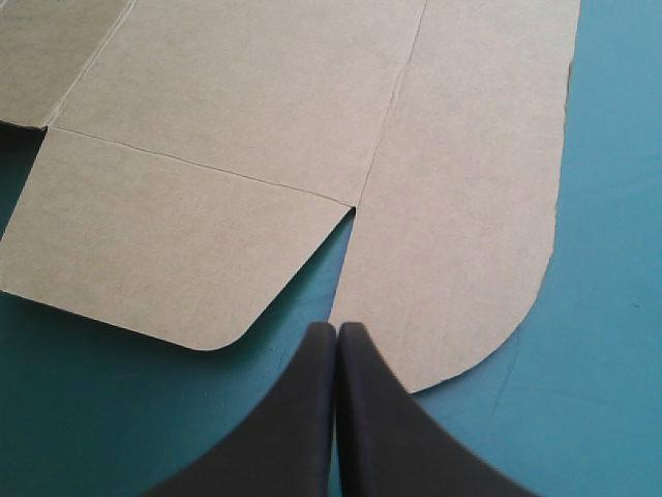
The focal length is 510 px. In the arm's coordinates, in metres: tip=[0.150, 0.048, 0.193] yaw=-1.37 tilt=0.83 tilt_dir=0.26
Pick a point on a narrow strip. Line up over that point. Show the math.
Narrow strip: at (465, 207)
Spot straight below the gripper: (344, 409)
Offset right in the picture: about 0.058 m
Offset up in the picture: about 0.093 m
Picture right, in the arm's axes = (cos(yaw), sin(yaw)) = (cos(-1.37), sin(-1.37)) = (0.199, -0.980)
Picture up, in the arm's axes = (-sin(yaw), cos(yaw)) = (0.980, 0.199)
Move = offset right * picture right + offset up * picture up = 0.058 * (0.199, -0.980) + 0.093 * (0.980, 0.199) = (0.103, -0.038) m
Goal = tip + move = (0.150, 0.048) + (0.103, -0.038) = (0.253, 0.010) m
Length of the move = sqrt(0.103^2 + (-0.038)^2) = 0.110 m
Lined up to begin with (within 0.02 m)? 0.110 >= 0.02, so no
